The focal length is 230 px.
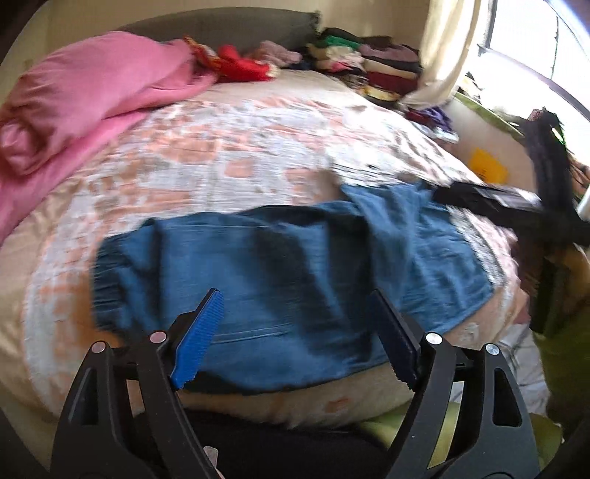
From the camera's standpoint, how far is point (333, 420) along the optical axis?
6.76 inches

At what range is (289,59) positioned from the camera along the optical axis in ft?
4.269

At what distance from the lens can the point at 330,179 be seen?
1.105 ft

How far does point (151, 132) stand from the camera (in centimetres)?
39.1

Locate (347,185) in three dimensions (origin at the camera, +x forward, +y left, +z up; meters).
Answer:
(0.304, -0.074, 0.069)

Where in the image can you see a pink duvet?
(85, 96)

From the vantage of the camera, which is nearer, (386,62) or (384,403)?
(384,403)

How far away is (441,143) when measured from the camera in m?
1.244

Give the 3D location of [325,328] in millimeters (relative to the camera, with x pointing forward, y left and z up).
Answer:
(188, -28, -82)

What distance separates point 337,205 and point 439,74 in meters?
1.881

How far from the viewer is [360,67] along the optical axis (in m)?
1.343

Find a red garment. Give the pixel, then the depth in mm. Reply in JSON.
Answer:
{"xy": [240, 68], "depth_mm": 801}

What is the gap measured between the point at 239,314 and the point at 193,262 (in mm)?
58

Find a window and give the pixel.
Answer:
(535, 44)

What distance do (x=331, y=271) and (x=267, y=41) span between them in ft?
6.017

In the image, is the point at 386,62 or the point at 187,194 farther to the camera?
the point at 386,62

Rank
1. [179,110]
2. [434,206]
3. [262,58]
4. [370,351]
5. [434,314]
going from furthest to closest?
[262,58] > [179,110] > [434,206] > [434,314] > [370,351]

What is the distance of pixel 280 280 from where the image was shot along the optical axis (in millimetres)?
202

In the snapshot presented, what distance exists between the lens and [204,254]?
7.52 inches

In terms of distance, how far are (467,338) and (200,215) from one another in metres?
0.358
